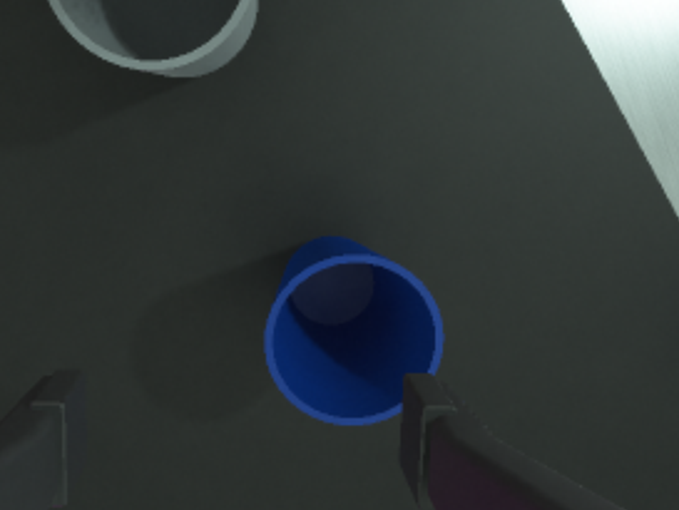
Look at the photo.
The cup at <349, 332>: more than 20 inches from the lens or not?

nope

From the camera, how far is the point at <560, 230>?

Depth: 364 millimetres.

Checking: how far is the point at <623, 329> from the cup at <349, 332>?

Roughly 141 millimetres in a straight line.

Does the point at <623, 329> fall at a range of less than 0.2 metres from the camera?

nope

